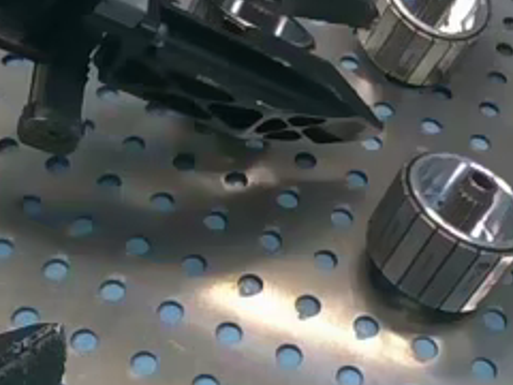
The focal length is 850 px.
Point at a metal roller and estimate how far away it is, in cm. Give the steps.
Location: (449, 223)
Edges: (401, 292), (489, 171)
Size in pixels = √((489 − 401)² + (292 − 171)²) = 150 px
Actual size ≈ 4.2 cm
Depth = focal length × actual size ÷ size in pixels = 850 × 4.2 ÷ 150 = 23.8 cm
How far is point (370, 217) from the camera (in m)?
0.250
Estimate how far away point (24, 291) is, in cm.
23.1
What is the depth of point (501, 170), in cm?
28.7
